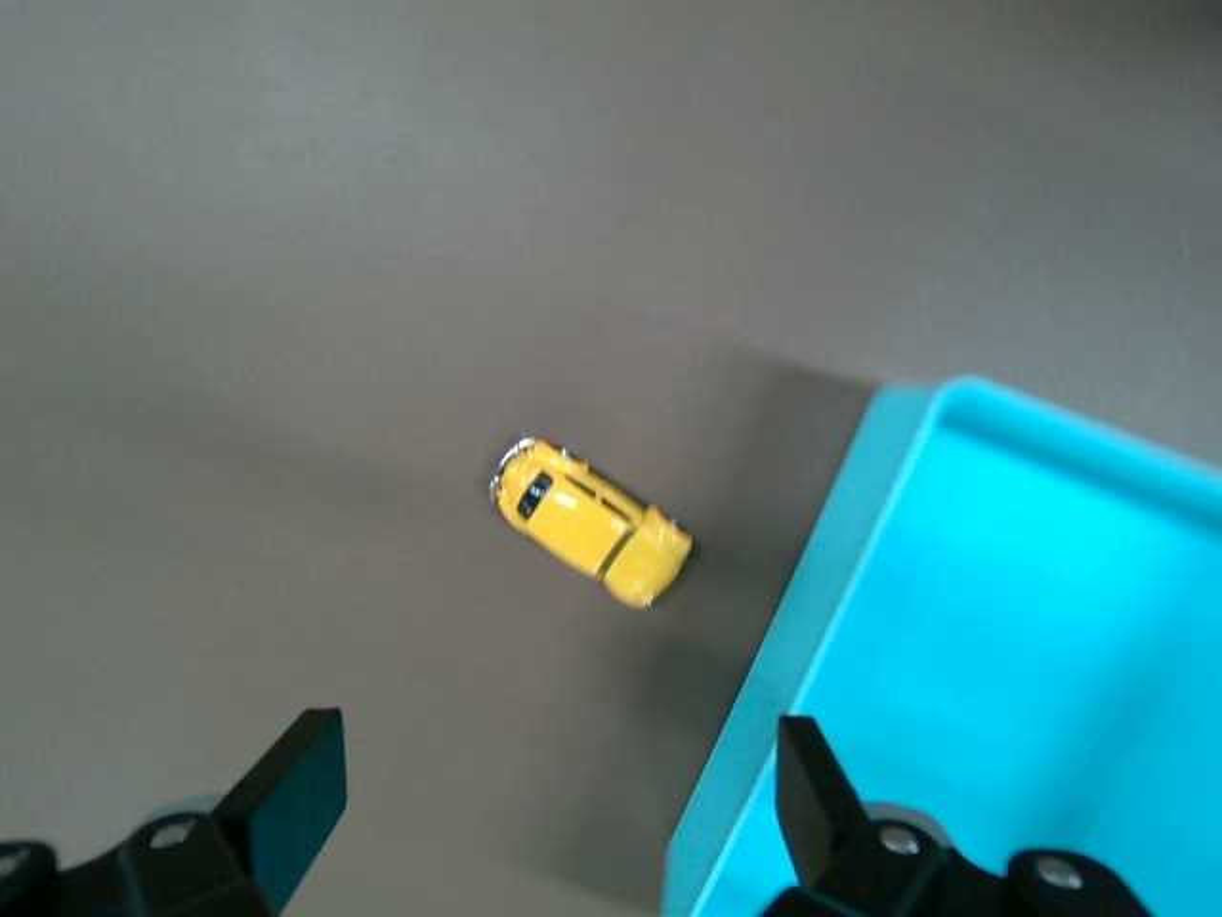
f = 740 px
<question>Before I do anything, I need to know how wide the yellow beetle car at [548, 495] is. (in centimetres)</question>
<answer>Maybe 4.6 cm.</answer>
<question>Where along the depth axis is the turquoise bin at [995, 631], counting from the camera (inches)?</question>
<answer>Somewhere near 15.9 in.</answer>
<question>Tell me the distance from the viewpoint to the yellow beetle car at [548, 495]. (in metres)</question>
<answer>That's 0.367 m.</answer>
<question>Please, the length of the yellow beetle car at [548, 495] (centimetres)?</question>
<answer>My estimate is 10.8 cm.</answer>
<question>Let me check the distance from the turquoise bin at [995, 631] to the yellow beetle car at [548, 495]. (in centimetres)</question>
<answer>roughly 25.7 cm</answer>
